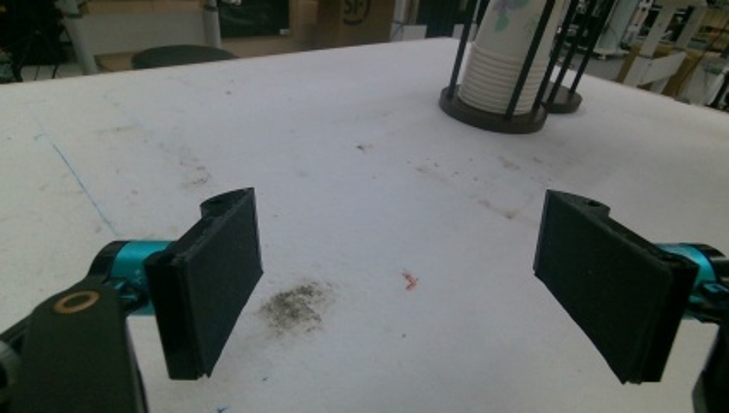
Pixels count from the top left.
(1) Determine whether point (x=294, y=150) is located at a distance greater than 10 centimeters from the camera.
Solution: yes
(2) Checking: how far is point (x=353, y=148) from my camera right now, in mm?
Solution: 284 millimeters
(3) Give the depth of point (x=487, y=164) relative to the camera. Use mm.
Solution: 287 millimeters
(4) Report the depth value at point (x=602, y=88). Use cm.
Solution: 53 centimeters
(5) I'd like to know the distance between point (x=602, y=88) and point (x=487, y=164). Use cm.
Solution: 37 centimeters
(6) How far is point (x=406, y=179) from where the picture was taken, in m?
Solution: 0.25 meters
